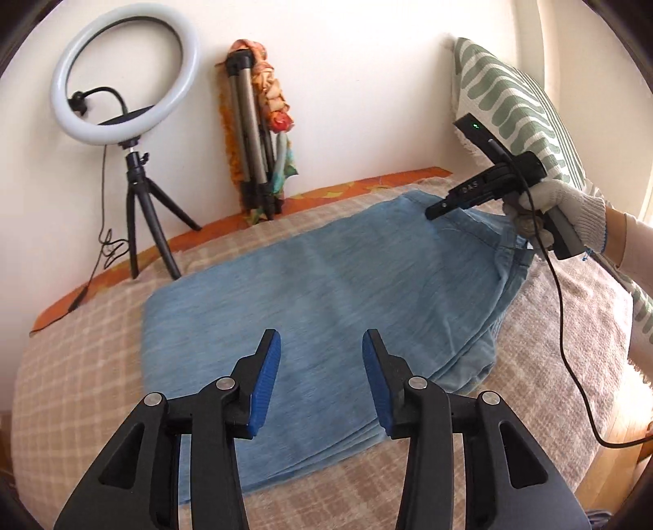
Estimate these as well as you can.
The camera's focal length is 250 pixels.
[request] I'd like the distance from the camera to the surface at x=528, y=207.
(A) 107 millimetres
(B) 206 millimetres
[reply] (B) 206 millimetres
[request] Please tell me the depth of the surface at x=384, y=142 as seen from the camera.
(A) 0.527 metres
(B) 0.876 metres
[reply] (A) 0.527 metres
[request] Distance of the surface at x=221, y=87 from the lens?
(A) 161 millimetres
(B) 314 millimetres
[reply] (B) 314 millimetres
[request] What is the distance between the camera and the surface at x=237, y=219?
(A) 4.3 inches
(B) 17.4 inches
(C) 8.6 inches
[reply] (B) 17.4 inches
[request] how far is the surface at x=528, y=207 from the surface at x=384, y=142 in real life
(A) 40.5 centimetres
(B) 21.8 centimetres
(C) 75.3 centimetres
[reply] (A) 40.5 centimetres
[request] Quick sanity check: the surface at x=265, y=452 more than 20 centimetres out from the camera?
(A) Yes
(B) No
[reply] (B) No
